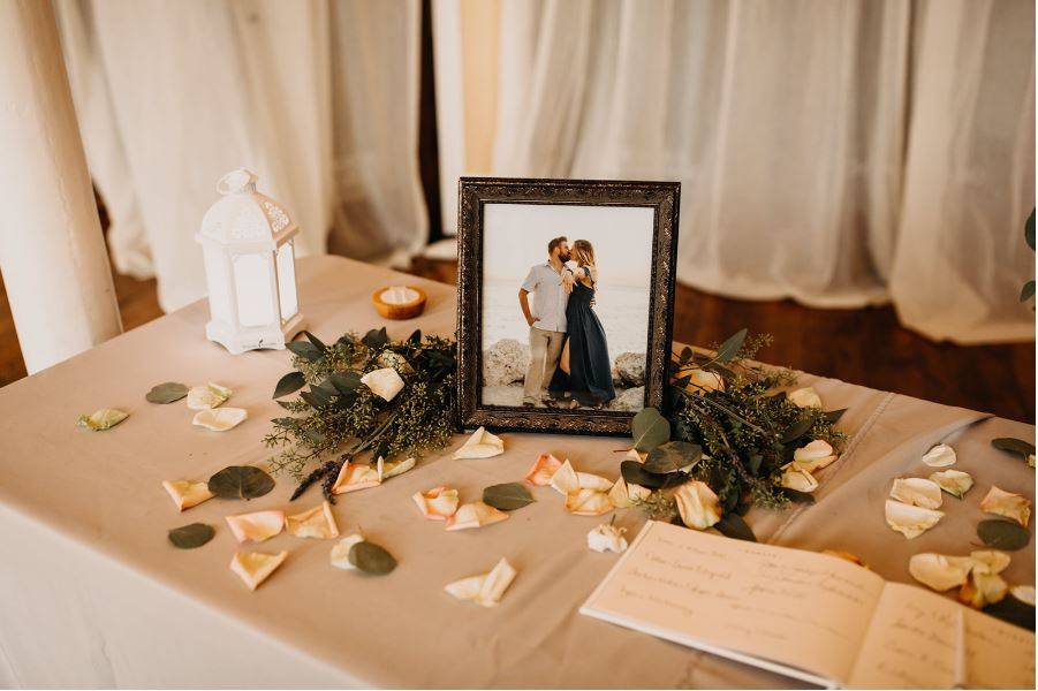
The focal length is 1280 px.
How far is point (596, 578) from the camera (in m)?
1.33
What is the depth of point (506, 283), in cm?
152.3
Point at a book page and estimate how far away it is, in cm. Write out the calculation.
Location: (742, 600)
Endpoints: (606, 577), (869, 621)
Size in pixels = sqrt((869 - 606)^2 + (621 - 577)^2) = 267 px
True size: about 26.6 cm
Distance from the camera = focal length * true size / size in pixels = 1280 * 26.6 / 267 = 127.5 cm
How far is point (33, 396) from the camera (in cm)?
163.1
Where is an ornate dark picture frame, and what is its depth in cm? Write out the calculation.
Location: (474, 295)
Endpoints: (520, 428), (598, 180)
Size in pixels = sqrt((598 - 520)^2 + (428 - 180)^2) = 260 px
True size: about 30.9 cm
Distance from the camera = focal length * true size / size in pixels = 1280 * 30.9 / 260 = 152.1 cm
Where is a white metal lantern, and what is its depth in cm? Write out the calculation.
Location: (250, 267)
Endpoints: (239, 168), (257, 348)
Size in pixels = sqrt((257 - 239)^2 + (348 - 168)^2) = 181 px
True size: about 24.5 cm
Distance from the camera = focal length * true size / size in pixels = 1280 * 24.5 / 181 = 173.3 cm
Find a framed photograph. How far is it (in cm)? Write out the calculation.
Location: (563, 302)
Endpoints: (543, 431), (584, 180)
Size in pixels = sqrt((584 - 543)^2 + (431 - 180)^2) = 254 px
True size: about 30.2 cm
Distance from the camera = focal length * true size / size in pixels = 1280 * 30.2 / 254 = 152.2 cm
